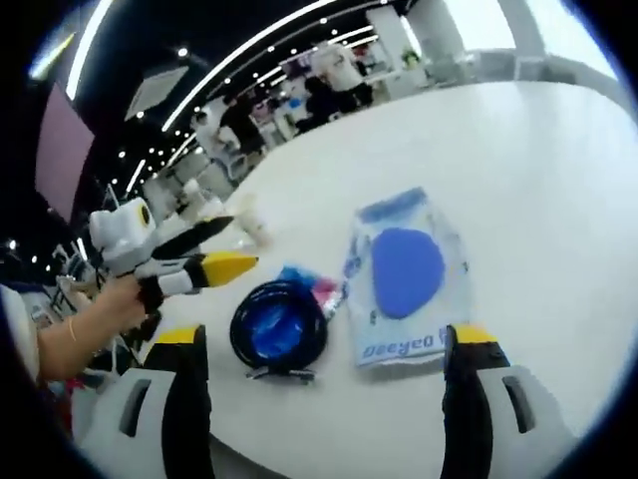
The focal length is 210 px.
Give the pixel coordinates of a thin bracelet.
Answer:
(71, 329)

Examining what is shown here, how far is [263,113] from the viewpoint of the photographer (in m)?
2.994

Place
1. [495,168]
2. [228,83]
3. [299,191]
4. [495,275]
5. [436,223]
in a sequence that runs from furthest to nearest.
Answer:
[228,83] > [299,191] > [495,168] > [436,223] > [495,275]

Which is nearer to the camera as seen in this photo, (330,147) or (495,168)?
(495,168)

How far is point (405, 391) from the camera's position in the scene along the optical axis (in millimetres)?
124

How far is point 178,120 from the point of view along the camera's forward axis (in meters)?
3.641

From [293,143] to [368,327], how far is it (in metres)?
1.001

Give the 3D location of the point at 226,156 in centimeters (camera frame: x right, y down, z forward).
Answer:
(-163.8, -135.5, 314.8)

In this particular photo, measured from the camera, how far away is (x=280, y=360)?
0.557ft

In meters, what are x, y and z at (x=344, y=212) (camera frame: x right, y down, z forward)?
(0.034, -0.038, 0.338)

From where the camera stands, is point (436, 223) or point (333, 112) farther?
point (333, 112)

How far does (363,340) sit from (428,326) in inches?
2.30

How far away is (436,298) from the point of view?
161mm

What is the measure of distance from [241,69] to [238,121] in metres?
2.489

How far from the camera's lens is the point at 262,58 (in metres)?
3.659

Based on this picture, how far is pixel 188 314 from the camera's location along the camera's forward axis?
0.345m

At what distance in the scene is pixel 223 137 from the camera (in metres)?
3.060

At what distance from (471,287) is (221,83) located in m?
5.782
